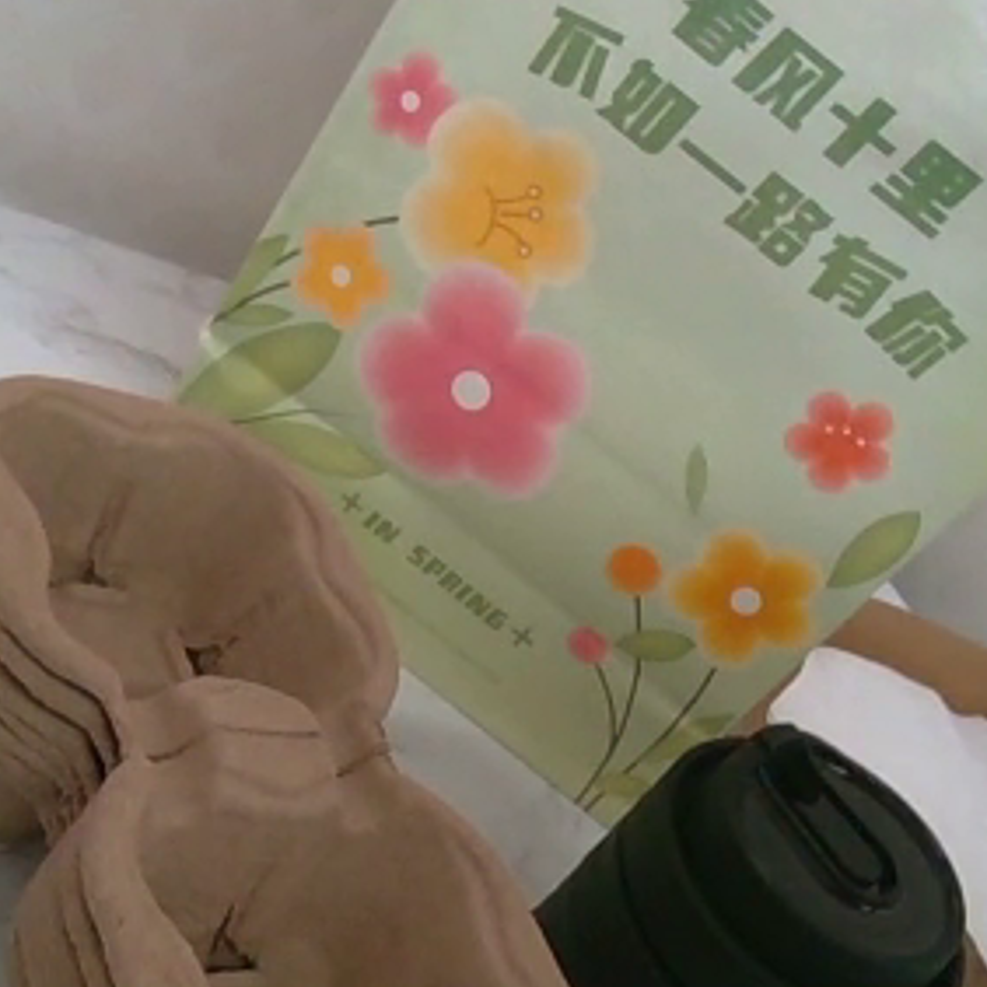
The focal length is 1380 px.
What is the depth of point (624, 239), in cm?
37.6
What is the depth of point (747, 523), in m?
0.400
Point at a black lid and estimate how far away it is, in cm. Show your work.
Pixel: (838, 883)
Endpoints: (715, 764), (935, 984)
Size in pixels = √((935 − 715)² + (984 − 764)²) = 311 px
Real size ≈ 7.2 cm
Depth = focal length × real size ÷ size in pixels = 1380 × 7.2 ÷ 311 = 31.9 cm
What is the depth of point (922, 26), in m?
0.325
